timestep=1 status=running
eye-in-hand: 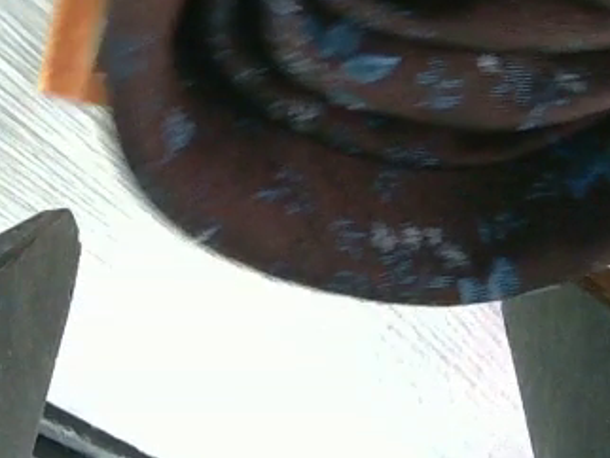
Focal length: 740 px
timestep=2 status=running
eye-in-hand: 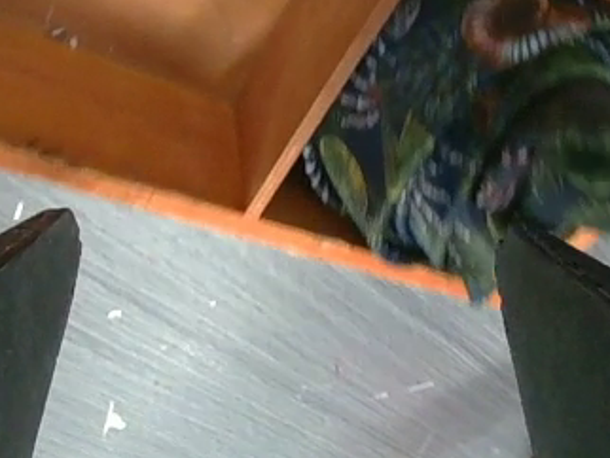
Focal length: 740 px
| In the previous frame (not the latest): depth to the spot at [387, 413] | 0.290 meters. |
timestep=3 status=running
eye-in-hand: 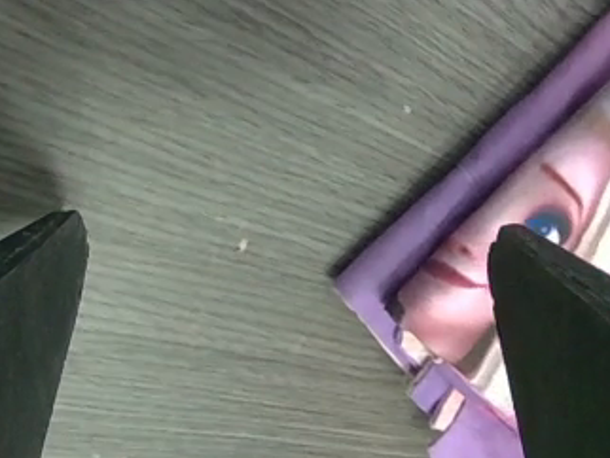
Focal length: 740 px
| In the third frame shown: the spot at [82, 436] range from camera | 0.192 meters. |
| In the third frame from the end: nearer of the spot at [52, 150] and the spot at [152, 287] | The spot at [52, 150]. |
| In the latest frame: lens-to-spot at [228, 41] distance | 0.153 meters. |
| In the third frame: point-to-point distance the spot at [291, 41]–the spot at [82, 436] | 0.112 meters. |
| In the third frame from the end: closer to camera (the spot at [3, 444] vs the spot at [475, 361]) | The spot at [3, 444]. |
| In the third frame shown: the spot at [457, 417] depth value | 0.256 meters. |
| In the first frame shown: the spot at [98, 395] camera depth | 0.277 meters. |
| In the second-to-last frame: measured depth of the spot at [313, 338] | 0.290 meters. |
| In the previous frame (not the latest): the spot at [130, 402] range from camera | 0.304 meters. |
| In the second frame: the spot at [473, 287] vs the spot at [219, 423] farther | The spot at [219, 423]. |
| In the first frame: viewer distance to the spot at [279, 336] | 0.245 meters. |
